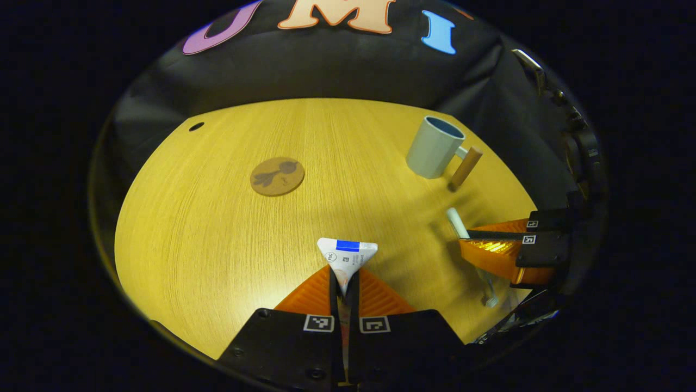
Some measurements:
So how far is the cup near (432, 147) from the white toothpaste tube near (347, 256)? 22.7 cm
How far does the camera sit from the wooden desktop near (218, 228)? 18.9 cm
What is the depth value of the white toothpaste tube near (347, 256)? 12.8 cm
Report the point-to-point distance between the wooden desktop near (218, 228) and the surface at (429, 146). 34.5 cm
